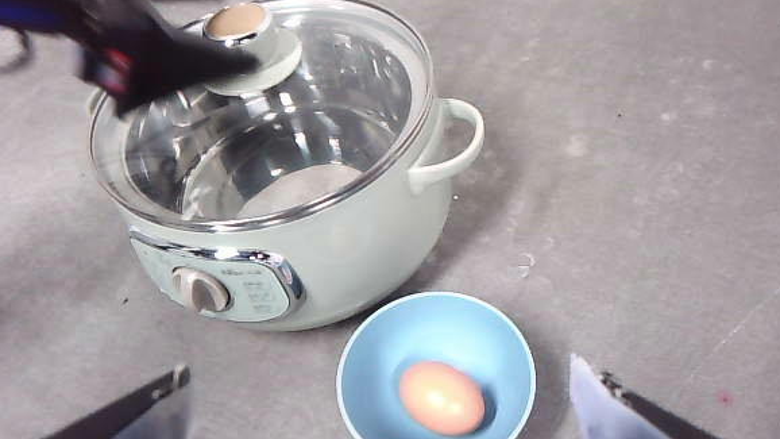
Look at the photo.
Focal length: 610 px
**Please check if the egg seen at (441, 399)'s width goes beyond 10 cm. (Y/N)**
N.

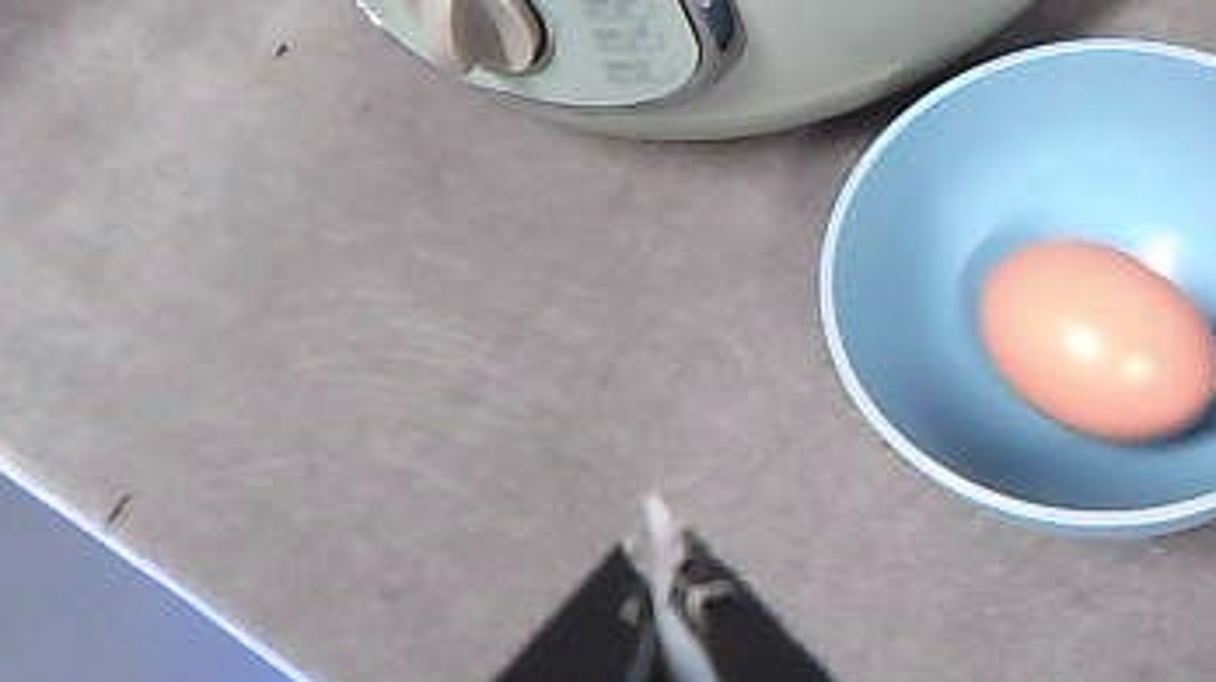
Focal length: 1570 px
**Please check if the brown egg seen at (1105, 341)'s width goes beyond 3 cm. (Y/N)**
Y.

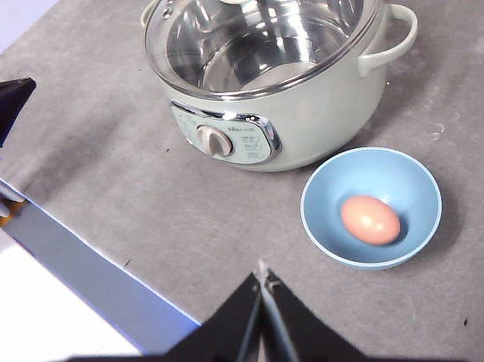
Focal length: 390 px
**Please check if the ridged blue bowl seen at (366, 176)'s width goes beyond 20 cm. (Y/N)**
N.

